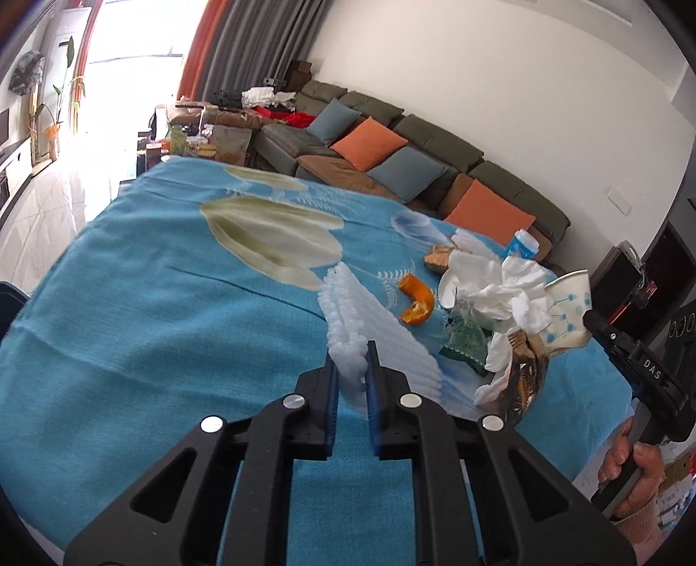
- From where the camera sits, does the point at (502, 90) lie nearer than the point at (466, 292)?
- No.
- Find how much deeper the point at (487, 118) is than the point at (133, 316) in this image. Tell me briefly.
- Around 1.307 meters deeper.
- Please report the distance between the lens and the point at (548, 187). Tell me briefly.
- Roughly 1.273 meters from the viewpoint.
- What's the 3D distance the point at (253, 325) to the point at (466, 292)? Tell me briefly.
- About 0.175 meters apart.
- Judging from the image, how far is the point at (133, 316) from the point at (415, 302)? Tell me briefly.
- About 0.224 meters.
